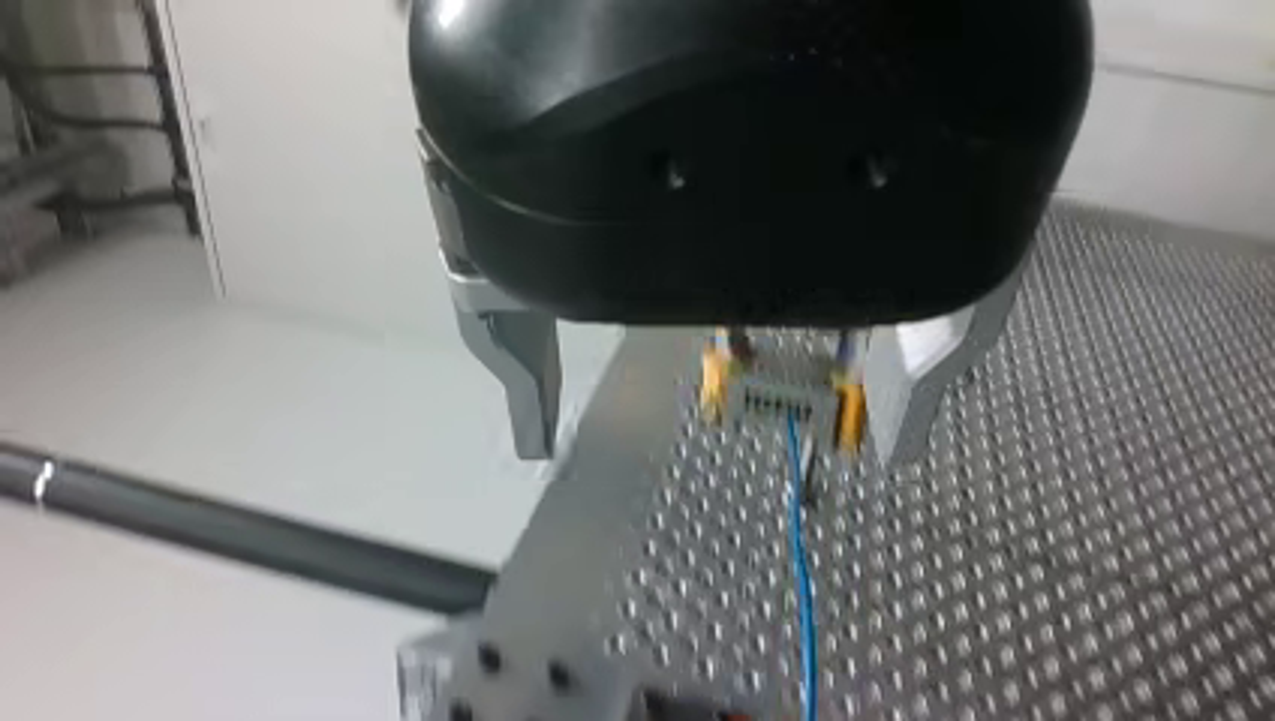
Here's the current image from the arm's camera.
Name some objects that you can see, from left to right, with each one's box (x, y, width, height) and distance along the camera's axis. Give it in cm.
1. black pipe: [0, 448, 496, 168], 46.6 cm
2. black pipe: [0, 60, 159, 18], 172.8 cm
3. black pipe: [9, 75, 156, 57], 177.6 cm
4. black pipe: [45, 189, 144, 24], 190.2 cm
5. black pipe: [138, 0, 63, 237], 183.6 cm

